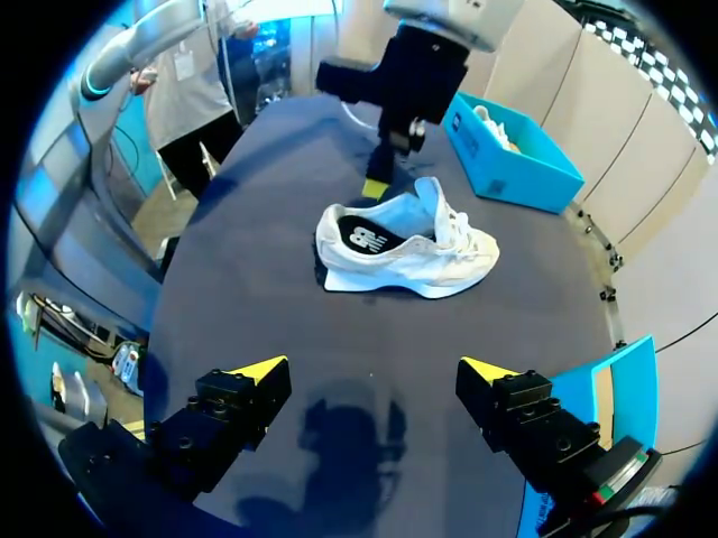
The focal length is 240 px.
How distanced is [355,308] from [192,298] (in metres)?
0.284

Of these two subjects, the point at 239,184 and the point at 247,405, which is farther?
the point at 239,184

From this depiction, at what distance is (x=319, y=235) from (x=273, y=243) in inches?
5.69

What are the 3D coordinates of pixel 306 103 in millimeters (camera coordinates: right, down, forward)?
(-255, -642, 683)

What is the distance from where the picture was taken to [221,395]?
0.061 m

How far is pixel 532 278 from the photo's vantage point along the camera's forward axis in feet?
1.296

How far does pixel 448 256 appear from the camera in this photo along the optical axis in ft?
0.989

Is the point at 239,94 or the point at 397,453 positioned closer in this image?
the point at 397,453

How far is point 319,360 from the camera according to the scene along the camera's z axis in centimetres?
29.8

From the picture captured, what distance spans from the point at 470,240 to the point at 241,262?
1.203 feet

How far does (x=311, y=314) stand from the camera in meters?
0.328

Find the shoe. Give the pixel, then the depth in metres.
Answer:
(404,252), 0.275 metres

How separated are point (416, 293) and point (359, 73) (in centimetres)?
30.1

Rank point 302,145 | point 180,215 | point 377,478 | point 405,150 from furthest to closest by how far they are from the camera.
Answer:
point 180,215 → point 302,145 → point 377,478 → point 405,150

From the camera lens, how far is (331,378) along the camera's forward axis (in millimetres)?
288

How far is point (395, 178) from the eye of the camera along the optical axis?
1.587 feet

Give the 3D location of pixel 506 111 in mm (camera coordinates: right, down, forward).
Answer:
(438, -549, 557)

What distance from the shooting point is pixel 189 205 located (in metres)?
1.406
